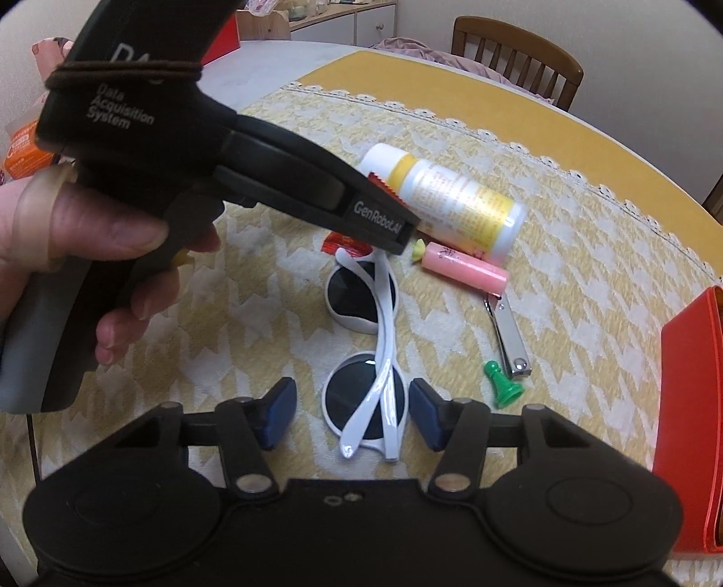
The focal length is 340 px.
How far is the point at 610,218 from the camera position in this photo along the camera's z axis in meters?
0.245

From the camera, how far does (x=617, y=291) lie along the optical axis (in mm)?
204

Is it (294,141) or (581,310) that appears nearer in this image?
(294,141)

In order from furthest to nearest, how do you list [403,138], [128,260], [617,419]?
[403,138]
[617,419]
[128,260]

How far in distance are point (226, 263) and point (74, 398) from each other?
0.430ft

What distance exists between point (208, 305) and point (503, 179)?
256 mm

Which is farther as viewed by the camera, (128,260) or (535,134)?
(535,134)

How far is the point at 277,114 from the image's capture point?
311 mm

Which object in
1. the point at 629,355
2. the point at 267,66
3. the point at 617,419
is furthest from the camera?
the point at 267,66

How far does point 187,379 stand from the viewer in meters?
0.169

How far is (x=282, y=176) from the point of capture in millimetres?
78

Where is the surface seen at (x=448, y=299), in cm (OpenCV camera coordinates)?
(5.7, -0.6, 19.8)

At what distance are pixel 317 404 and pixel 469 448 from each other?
0.106m

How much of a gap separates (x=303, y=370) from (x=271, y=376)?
0.056ft

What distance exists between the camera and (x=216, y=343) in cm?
18.1

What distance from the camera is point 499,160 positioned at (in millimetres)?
274

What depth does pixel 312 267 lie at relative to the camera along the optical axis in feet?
0.680

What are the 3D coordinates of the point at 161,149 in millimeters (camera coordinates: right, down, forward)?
(-47, -39, 66)

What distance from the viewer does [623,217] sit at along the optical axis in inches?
9.75

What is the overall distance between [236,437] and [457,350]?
0.138 metres

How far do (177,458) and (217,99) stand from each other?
0.449 meters

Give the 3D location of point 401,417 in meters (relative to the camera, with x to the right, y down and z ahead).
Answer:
(0.023, 0.052, 0.155)

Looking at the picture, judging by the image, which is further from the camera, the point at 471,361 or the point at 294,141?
the point at 471,361
